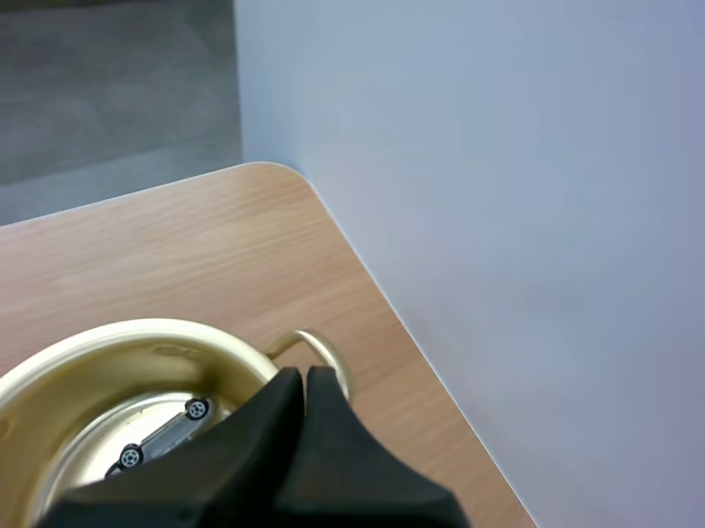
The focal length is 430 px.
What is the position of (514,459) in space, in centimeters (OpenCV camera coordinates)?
(10.3, 12.4, 27.4)

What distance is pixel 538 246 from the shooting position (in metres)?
0.195

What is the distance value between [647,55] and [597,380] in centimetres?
13.5

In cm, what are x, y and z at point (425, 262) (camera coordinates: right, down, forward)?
(4.6, -0.4, 28.1)

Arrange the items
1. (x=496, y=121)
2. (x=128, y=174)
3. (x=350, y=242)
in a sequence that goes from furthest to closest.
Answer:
(x=128, y=174)
(x=350, y=242)
(x=496, y=121)

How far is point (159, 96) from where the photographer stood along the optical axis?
1.460 m

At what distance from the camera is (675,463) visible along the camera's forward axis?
0.175 m

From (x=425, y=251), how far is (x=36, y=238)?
0.920 ft

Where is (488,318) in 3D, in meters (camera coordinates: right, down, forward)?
(0.077, 0.029, 0.246)

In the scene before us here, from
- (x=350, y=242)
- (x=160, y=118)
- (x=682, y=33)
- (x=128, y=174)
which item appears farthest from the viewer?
(x=160, y=118)

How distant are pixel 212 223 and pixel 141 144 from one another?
118.3 centimetres

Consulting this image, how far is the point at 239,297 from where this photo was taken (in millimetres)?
319

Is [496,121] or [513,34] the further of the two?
[496,121]

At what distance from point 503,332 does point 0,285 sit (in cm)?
32.8

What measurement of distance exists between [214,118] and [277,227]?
127.2 centimetres

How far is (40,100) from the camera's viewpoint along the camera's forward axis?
1.343 metres

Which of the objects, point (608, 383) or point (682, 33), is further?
point (608, 383)

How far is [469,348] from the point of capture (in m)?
0.273

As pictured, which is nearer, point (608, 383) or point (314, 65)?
point (608, 383)

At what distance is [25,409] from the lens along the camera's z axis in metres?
0.205

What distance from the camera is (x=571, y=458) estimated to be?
0.750ft

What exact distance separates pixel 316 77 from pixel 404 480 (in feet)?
1.005

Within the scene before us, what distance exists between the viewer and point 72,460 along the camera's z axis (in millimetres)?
241
